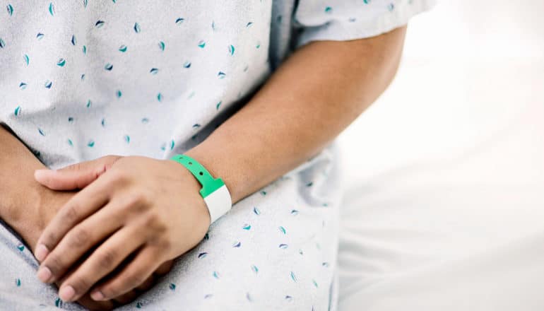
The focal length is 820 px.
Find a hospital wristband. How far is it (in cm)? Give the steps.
Pixel: (208, 187)
Edges: (184, 154), (226, 213)
Size in the image = √((226 - 184)² + (213 - 154)²) = 72 px
Physical size ≈ 6.8 cm
Depth = focal length × physical size / size in the image = 820 × 6.8 / 72 = 77.4 cm
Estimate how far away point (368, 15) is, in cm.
85.3
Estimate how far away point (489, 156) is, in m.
1.06
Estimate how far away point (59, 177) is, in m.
0.76
